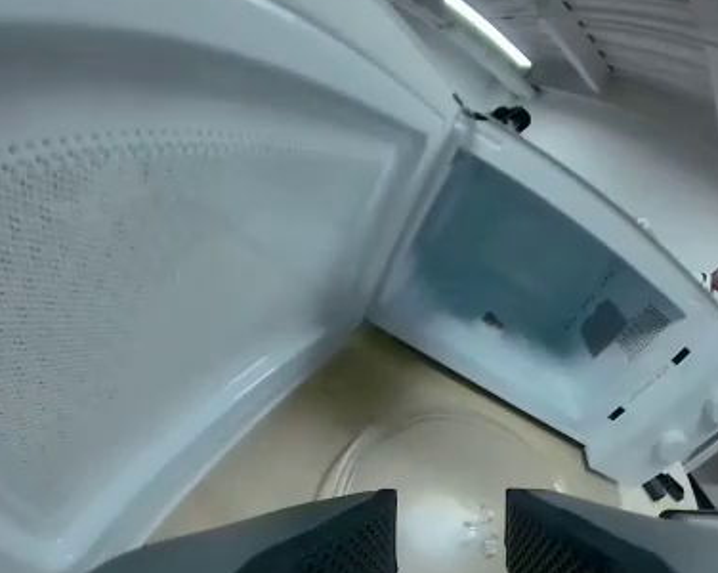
Which sits closer to the camera, pixel (x=447, y=375) or pixel (x=256, y=419), in this frame?
Answer:
Pixel (x=256, y=419).
How far is the plate @ (x=436, y=451) located from pixel (x=678, y=125)? A rough figure will do. Write numbers in words.
Answer:
Three hundred seventy-eight centimetres.
Depth to the plate @ (x=436, y=451), please. A rough figure will do. Write numbers in words.
Answer:
Twenty-three centimetres.
Estimate the camera's range to pixel (x=224, y=478). A rough figure will do. Write numbers in words.
Answer:
Seventeen centimetres.
How far is pixel (x=621, y=107) located from pixel (x=447, y=375)? A rough figure will do. Write numbers in words.
Answer:
Four hundred centimetres.
